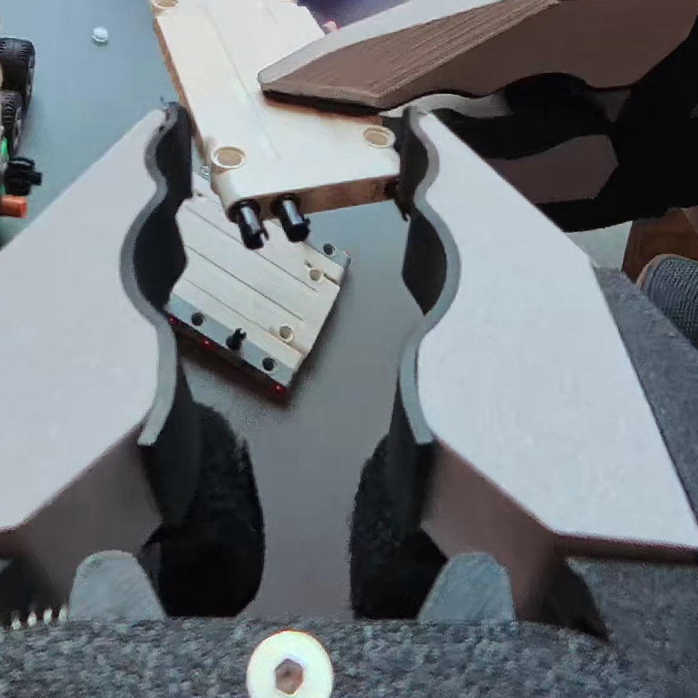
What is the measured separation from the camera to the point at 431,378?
0.08 metres

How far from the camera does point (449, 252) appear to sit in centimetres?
9.8

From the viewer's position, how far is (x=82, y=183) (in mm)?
106

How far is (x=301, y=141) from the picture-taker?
0.14m

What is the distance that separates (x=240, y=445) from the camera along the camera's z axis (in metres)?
0.26
